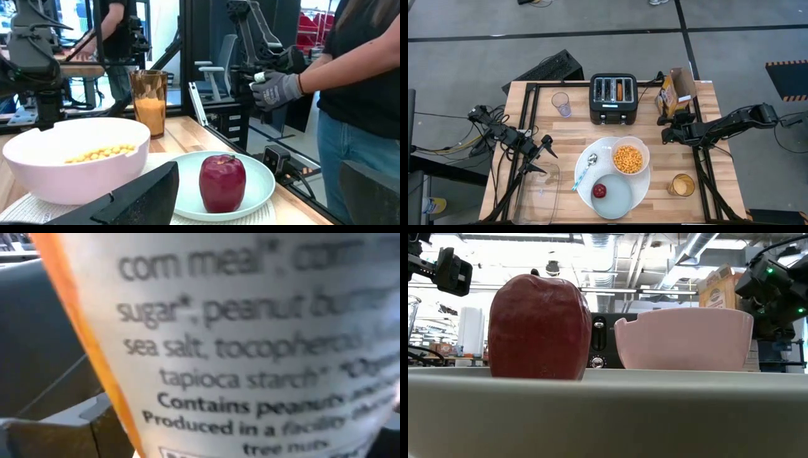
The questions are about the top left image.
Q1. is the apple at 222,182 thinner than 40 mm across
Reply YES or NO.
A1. NO

